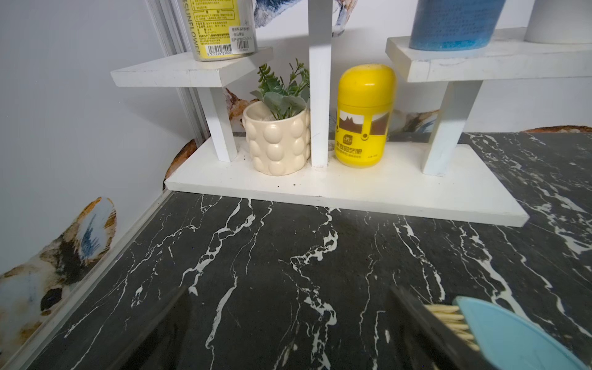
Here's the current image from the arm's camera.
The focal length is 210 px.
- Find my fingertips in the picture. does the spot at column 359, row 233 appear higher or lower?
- Higher
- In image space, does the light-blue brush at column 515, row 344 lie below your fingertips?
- Yes
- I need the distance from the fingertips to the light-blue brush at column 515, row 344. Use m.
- Approximately 0.182m
